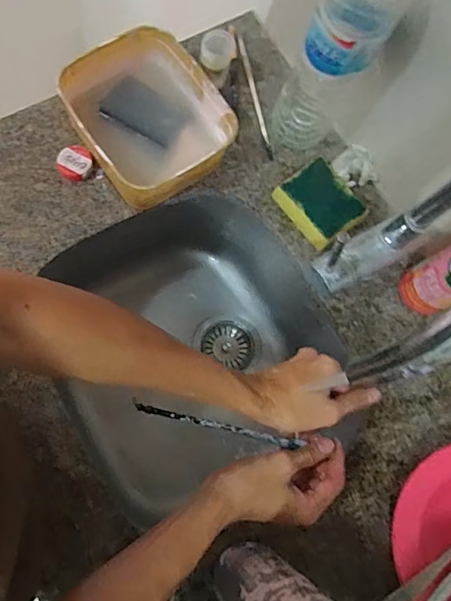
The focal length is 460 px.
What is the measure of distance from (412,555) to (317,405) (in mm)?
204

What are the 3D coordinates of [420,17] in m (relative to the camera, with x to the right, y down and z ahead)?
(0.180, -0.269, 0.494)

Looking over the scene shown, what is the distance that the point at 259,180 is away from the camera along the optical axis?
623 mm

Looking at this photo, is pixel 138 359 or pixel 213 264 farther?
pixel 213 264

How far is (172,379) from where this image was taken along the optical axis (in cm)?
39.0

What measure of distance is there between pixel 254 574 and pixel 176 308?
1.474 ft

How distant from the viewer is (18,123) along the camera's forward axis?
57.9 centimetres

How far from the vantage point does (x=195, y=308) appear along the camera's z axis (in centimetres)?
77.9

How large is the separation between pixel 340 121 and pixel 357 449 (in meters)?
0.404

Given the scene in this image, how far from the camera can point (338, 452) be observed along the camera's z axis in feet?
1.529

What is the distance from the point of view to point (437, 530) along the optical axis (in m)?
0.517

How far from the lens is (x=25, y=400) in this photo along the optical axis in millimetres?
488

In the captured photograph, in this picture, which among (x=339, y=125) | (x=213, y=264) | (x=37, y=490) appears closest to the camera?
(x=37, y=490)

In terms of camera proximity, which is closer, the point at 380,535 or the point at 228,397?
the point at 228,397

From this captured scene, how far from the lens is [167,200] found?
0.590 metres

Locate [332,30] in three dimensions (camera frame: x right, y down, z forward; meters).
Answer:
(0.096, -0.255, 0.479)

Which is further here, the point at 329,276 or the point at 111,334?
the point at 329,276

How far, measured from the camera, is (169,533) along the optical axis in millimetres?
390

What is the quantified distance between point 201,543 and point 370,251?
1.116 ft

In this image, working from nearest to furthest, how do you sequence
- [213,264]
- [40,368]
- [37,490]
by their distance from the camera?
[40,368] < [37,490] < [213,264]

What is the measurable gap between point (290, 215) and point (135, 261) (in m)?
0.272

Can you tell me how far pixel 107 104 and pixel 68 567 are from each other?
0.541 m

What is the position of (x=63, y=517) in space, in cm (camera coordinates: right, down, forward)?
(-17.2, 23.2, 45.9)
